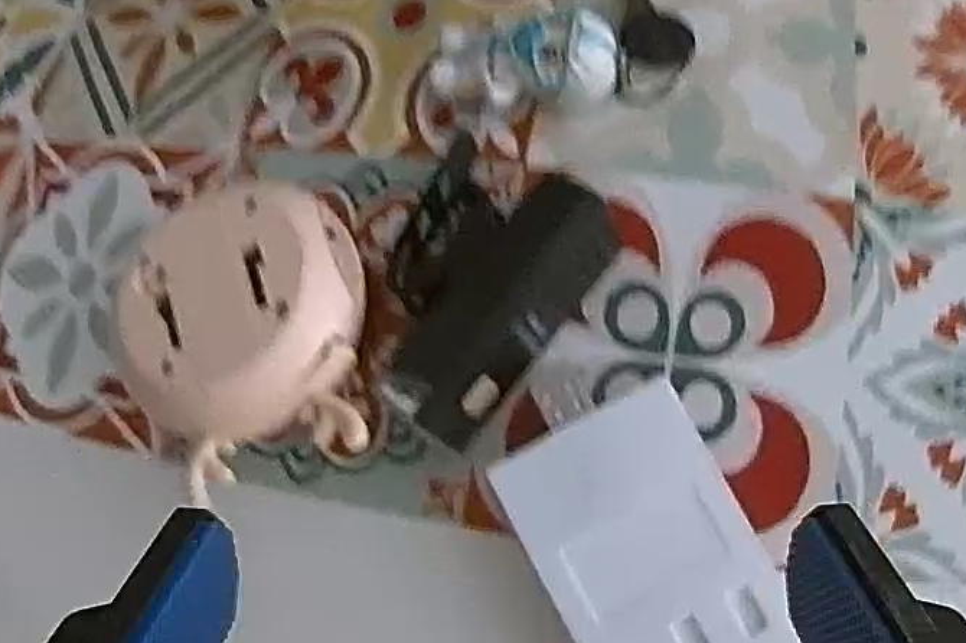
If this photo were rotated a full 360 degrees, would the pink round toy @ (247, 320) end up to the right or left of the black clip @ (441, 212)?
Left
Split the photo with one vertical cut so the pink round toy @ (247, 320) and the black adapter @ (506, 313) land in different parts: is the black adapter @ (506, 313) in the left or right part?
Right
If the centre marker had to be moved to sit on the white flat box @ (650, 565), should the marker go right or left?
Right
